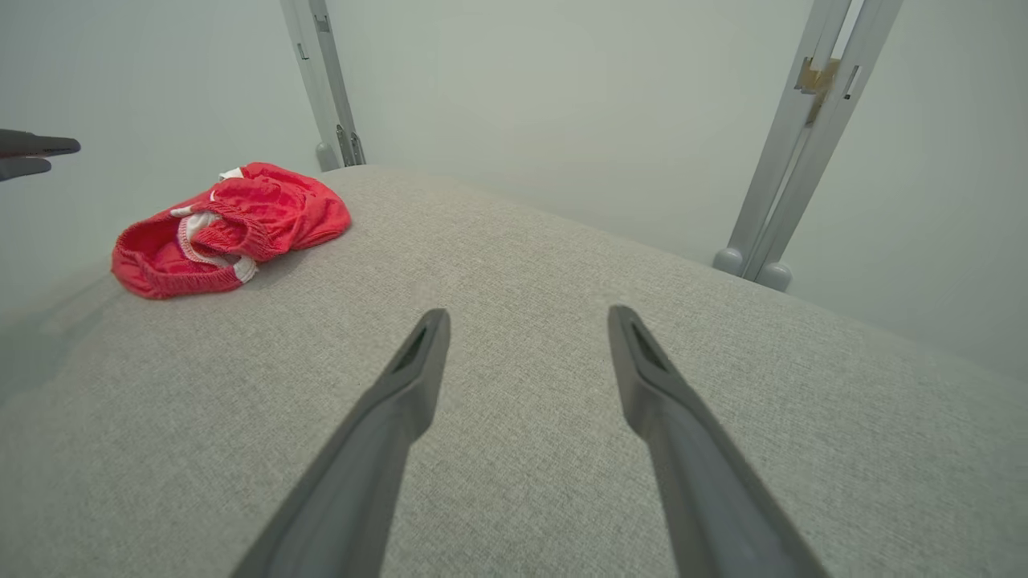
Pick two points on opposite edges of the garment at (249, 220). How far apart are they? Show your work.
Real size ≈ 19.7 cm
Endpoints: (123, 284), (321, 184)
Size in pixels = √((321 - 123)² + (284 - 184)²) = 222 px
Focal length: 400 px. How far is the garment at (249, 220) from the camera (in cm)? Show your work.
Depth = focal length × real size / size in pixels = 400 × 19.7 / 222 = 35.5 cm
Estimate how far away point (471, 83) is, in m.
0.752
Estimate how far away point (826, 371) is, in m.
0.248
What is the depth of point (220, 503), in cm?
19.0
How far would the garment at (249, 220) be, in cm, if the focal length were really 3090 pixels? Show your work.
Depth = focal length × real size / size in pixels = 3090 × 19.7 / 222 = 274.2 cm
